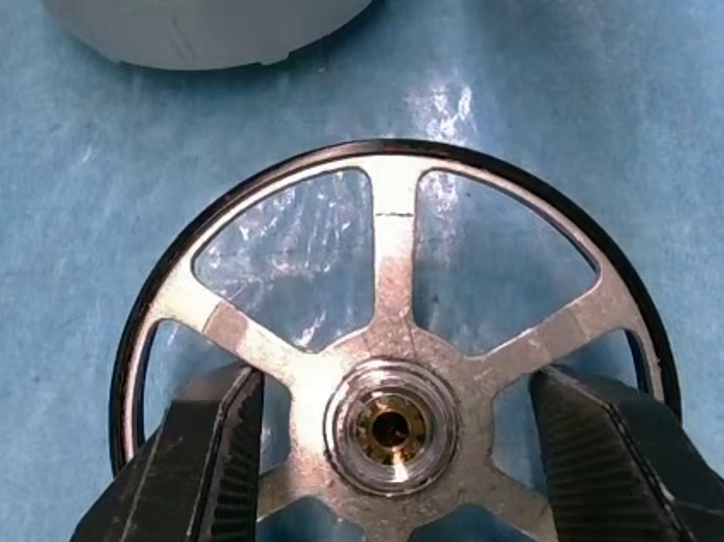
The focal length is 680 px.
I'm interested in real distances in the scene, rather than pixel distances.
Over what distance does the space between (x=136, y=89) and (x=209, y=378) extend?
0.279 feet

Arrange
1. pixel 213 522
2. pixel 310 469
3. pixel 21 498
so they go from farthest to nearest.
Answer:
pixel 21 498 > pixel 310 469 > pixel 213 522

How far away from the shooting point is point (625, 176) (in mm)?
136

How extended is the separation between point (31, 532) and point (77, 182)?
0.073 meters

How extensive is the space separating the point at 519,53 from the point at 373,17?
3.3cm

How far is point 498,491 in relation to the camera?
0.092m

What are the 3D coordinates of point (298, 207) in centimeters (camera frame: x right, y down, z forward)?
(-1.3, -1.3, 13.9)

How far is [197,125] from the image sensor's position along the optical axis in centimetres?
14.7

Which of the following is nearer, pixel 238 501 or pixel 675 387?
pixel 238 501

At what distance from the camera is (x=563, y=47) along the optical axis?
0.148 meters

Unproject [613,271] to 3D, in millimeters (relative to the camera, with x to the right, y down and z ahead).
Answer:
(37, 0, 101)

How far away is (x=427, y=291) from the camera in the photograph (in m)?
0.126

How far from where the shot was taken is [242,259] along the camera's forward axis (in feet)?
0.443

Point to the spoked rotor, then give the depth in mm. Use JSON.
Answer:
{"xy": [391, 421], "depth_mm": 93}

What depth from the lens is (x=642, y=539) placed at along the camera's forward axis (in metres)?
0.067

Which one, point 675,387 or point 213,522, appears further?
point 675,387

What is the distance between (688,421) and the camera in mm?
117

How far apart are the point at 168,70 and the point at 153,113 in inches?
0.44
